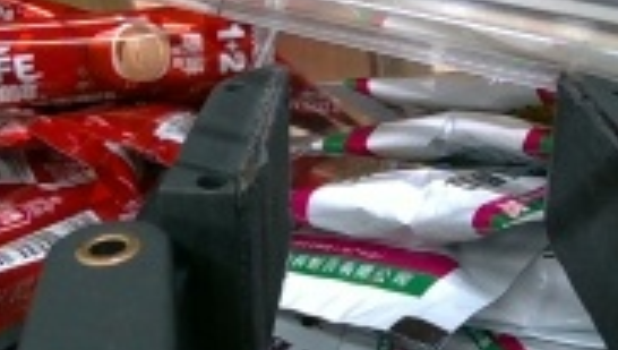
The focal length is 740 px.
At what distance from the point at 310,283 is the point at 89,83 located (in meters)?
0.074

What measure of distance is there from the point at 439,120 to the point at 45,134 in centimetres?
9.0

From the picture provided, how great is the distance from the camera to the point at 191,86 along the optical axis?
0.626 ft

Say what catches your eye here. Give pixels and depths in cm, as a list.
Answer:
- packets (426, 208): 14.7 cm

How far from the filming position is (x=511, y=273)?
14.2cm

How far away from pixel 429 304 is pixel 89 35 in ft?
0.342

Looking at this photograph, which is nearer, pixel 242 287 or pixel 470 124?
pixel 242 287

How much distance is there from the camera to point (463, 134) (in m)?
0.163

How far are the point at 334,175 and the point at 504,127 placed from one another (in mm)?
41

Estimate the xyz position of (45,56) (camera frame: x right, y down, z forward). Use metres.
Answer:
(-0.062, -0.029, 0.178)

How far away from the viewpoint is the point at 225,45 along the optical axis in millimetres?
189

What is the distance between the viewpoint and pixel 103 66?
0.181m

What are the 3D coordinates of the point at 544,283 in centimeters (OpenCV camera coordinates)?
(4.7, 2.1, 14.5)

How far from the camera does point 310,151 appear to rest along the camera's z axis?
0.619 feet

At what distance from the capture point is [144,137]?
0.542 ft

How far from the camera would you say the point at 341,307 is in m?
0.147
